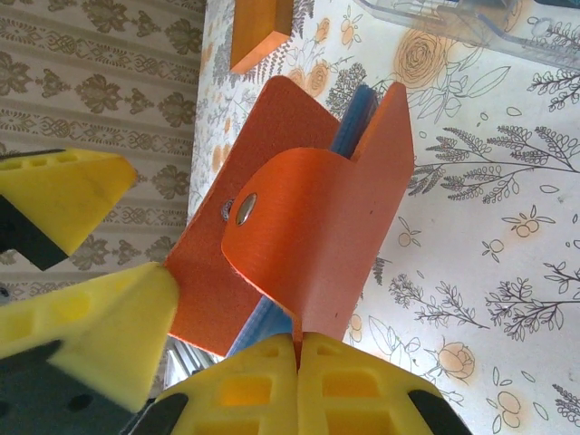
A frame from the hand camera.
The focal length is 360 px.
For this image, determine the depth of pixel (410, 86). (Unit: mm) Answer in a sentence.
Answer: The z-distance from the camera to pixel (410, 86) is 201 mm.
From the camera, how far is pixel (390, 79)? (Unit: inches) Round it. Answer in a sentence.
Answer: From where the picture was taken, pixel (390, 79) is about 8 in away.
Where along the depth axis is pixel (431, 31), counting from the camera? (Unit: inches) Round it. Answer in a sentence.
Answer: The estimated depth of pixel (431, 31) from the camera is 7 in.
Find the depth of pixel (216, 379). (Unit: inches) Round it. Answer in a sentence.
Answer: The depth of pixel (216, 379) is 3 in.
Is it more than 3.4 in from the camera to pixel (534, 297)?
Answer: Yes.
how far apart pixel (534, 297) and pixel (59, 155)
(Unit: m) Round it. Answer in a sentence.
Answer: The Euclidean distance from pixel (534, 297) to pixel (59, 155) measures 0.23 m.
